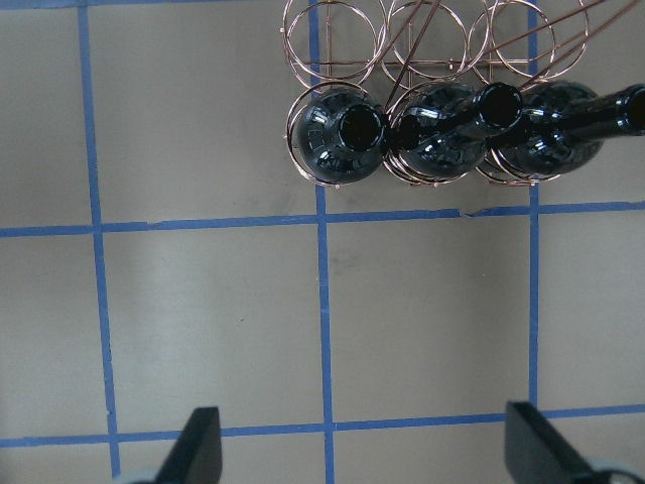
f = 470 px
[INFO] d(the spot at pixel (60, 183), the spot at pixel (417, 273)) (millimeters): 400
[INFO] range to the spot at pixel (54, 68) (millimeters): 492
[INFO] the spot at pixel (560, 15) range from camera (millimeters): 502
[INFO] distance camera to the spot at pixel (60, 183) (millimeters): 503
